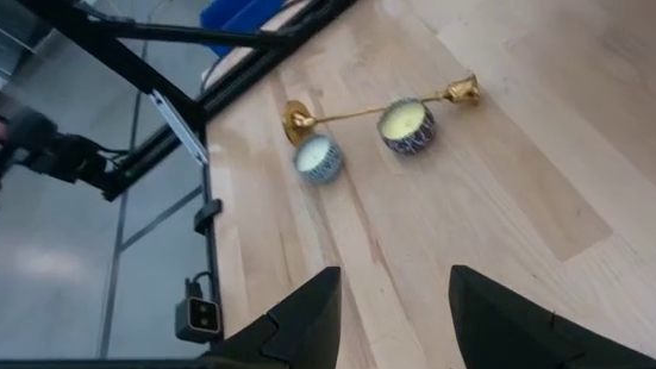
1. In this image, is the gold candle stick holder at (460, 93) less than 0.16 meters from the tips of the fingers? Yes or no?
no
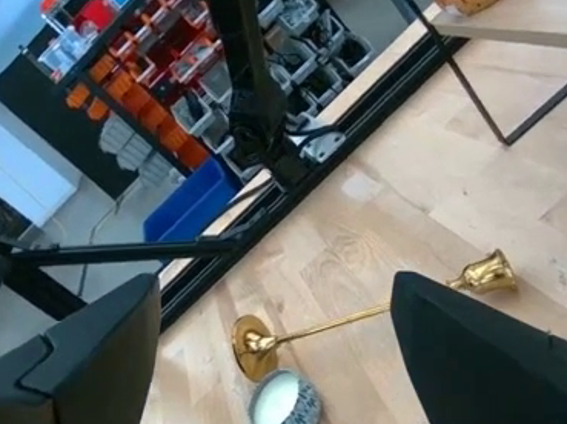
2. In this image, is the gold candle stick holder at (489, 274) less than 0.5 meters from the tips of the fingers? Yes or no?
yes
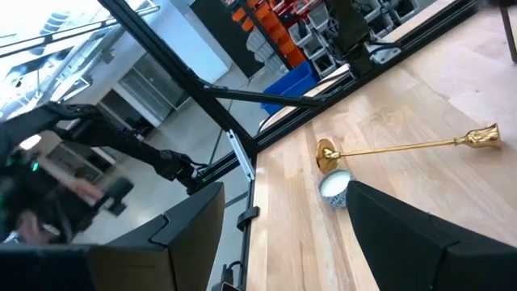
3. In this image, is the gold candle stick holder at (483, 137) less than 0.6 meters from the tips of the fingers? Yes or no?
yes
